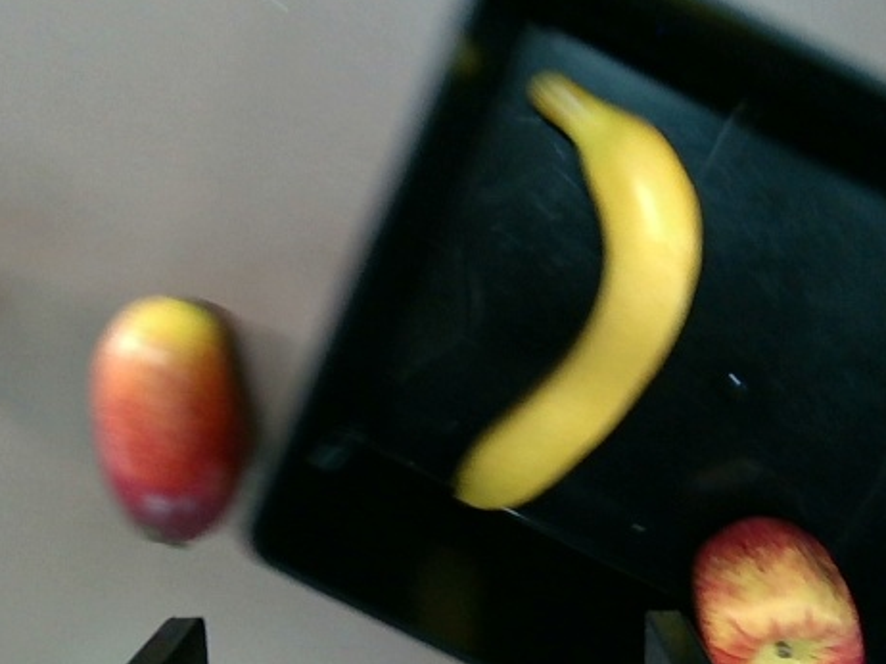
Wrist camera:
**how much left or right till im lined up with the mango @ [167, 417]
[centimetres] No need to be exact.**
13 cm to the left

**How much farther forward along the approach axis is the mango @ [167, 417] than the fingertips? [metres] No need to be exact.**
Approx. 0.17 m

